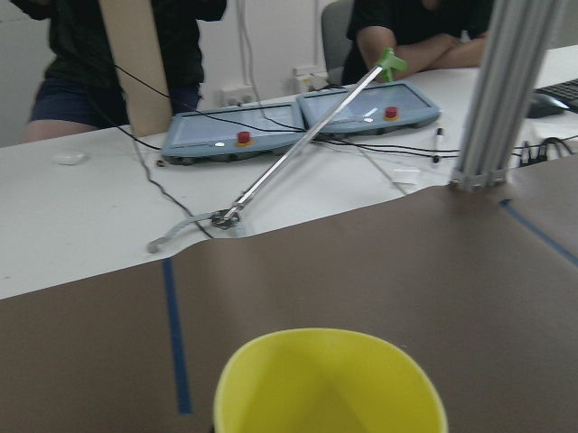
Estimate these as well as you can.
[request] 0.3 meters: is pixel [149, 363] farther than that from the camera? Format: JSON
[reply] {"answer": true}
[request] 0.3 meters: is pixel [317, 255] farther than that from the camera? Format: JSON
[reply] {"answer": true}
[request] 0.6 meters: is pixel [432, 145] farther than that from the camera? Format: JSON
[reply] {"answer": true}
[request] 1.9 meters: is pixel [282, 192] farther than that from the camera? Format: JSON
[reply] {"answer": false}
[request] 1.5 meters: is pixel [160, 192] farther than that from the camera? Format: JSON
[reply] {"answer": false}
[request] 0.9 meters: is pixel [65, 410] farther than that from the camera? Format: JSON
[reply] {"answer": false}
